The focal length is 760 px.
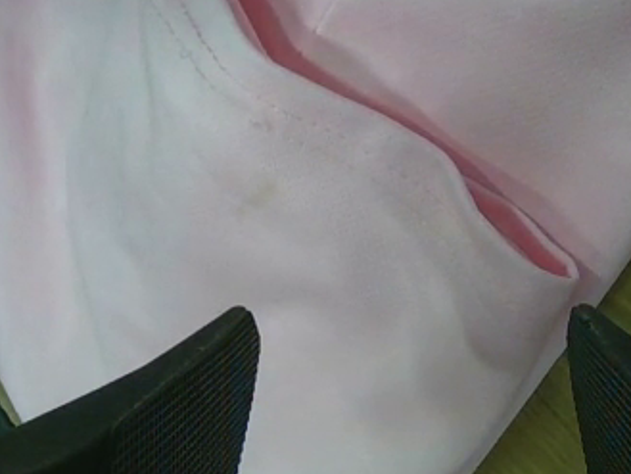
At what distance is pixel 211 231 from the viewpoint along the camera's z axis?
212mm

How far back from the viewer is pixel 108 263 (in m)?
0.261

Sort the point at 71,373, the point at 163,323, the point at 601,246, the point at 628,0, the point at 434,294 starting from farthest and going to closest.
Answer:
the point at 71,373
the point at 163,323
the point at 434,294
the point at 601,246
the point at 628,0

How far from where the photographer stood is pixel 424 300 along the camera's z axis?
180 millimetres

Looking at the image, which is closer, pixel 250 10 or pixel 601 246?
pixel 601 246

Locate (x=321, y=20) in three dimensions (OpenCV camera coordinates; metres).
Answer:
(0.002, -0.052, 0.183)

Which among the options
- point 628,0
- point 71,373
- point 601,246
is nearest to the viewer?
point 628,0

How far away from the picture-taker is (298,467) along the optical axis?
22.3 cm

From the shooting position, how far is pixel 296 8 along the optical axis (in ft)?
0.620

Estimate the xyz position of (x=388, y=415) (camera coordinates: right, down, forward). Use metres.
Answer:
(0.019, 0.046, 0.196)

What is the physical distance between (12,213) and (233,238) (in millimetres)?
128

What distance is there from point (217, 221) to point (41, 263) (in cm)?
11.8

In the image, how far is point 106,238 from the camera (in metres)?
0.257

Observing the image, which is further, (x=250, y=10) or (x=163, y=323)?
(x=163, y=323)

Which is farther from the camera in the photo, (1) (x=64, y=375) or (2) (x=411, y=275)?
(1) (x=64, y=375)

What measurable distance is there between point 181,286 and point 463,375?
0.095 meters

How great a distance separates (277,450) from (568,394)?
0.091 meters

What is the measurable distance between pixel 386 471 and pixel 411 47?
0.110 m

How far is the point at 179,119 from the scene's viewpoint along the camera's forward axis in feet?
0.668

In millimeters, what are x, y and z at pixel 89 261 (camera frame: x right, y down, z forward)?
(-76, 8, 271)

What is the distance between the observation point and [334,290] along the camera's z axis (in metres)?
0.200

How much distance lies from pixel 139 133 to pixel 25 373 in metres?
0.138

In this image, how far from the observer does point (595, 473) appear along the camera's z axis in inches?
4.78
